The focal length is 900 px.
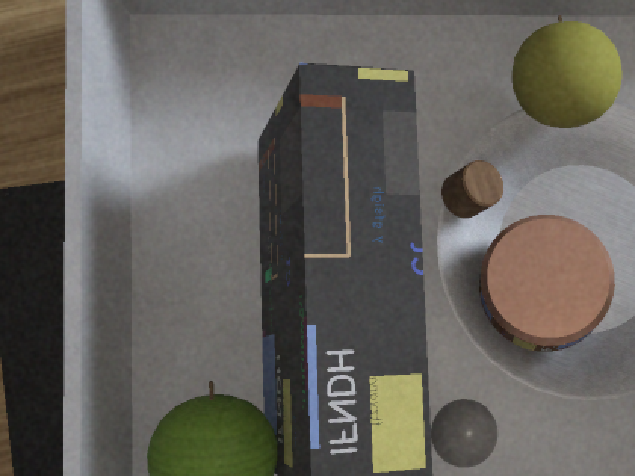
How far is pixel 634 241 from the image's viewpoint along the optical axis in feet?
1.958

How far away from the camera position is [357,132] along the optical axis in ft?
1.479

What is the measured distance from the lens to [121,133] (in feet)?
1.940

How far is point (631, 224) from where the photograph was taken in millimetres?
598

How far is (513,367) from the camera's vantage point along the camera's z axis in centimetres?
57.1

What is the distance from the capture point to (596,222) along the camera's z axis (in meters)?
0.599

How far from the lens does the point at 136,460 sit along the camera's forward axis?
58.8 cm

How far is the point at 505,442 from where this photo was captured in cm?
58.4

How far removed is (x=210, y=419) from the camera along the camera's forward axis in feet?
1.623
